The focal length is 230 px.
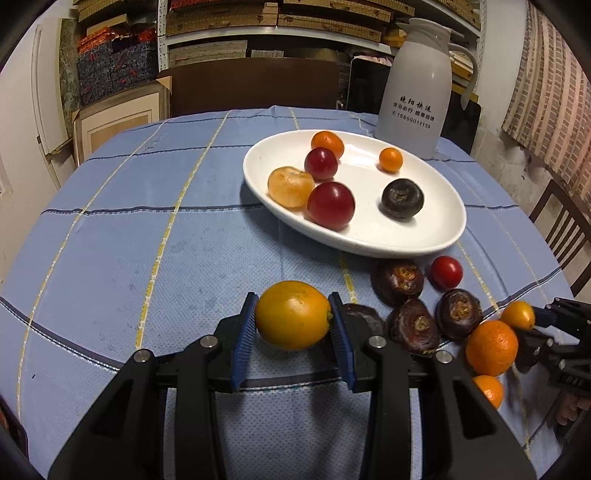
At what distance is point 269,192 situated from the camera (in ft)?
0.650

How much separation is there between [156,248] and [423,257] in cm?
25.0

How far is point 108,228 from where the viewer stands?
19.0 centimetres

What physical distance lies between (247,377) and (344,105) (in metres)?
1.236

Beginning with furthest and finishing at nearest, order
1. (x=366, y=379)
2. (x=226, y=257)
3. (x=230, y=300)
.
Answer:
(x=226, y=257)
(x=230, y=300)
(x=366, y=379)

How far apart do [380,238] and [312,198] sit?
0.238 ft

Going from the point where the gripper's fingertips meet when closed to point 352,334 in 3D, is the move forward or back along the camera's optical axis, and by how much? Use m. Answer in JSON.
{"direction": "back", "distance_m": 0.047}

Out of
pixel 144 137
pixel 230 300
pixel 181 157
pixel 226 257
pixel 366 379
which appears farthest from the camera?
pixel 144 137

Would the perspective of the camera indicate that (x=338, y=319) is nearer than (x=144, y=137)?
Yes

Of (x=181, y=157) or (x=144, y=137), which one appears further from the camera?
(x=144, y=137)

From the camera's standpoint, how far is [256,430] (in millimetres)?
95

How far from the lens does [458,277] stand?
0.511 ft

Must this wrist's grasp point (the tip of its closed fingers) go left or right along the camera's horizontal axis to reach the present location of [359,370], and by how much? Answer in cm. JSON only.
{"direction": "right", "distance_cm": 2.3}

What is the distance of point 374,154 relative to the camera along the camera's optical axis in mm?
315

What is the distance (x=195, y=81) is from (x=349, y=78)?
2.372ft

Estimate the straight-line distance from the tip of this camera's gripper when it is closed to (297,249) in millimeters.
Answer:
66

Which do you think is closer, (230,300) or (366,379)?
(366,379)

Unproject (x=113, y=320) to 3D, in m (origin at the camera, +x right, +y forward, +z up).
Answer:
(-0.137, 0.126, -0.059)

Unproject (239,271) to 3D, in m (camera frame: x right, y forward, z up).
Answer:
(-0.041, 0.171, -0.021)

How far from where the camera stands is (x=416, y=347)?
0.116 metres

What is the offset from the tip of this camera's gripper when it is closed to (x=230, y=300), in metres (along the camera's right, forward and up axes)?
(-0.043, 0.022, -0.006)

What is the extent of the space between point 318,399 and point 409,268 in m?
0.114

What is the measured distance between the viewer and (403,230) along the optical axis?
0.206 meters

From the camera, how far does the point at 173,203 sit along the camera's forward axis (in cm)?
22.3

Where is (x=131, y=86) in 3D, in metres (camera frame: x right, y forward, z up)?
(-0.854, 0.755, 0.830)

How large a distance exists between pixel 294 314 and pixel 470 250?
0.771 ft

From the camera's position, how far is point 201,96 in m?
0.851
